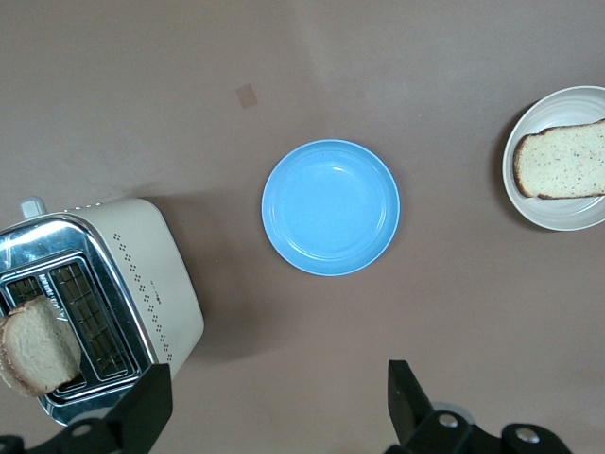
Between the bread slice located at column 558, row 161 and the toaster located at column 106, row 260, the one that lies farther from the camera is the bread slice.
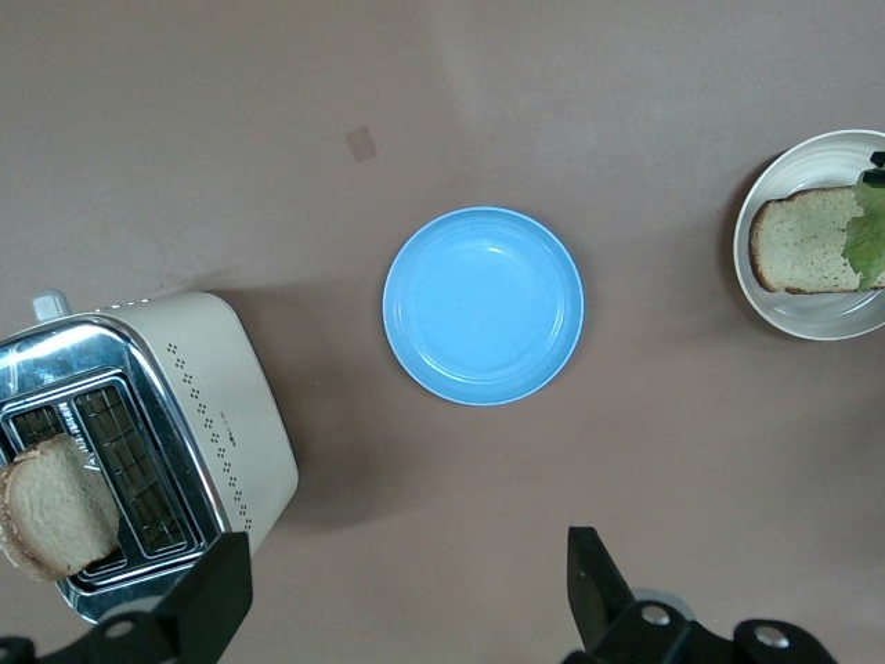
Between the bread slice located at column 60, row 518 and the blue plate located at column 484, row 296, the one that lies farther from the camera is the blue plate.
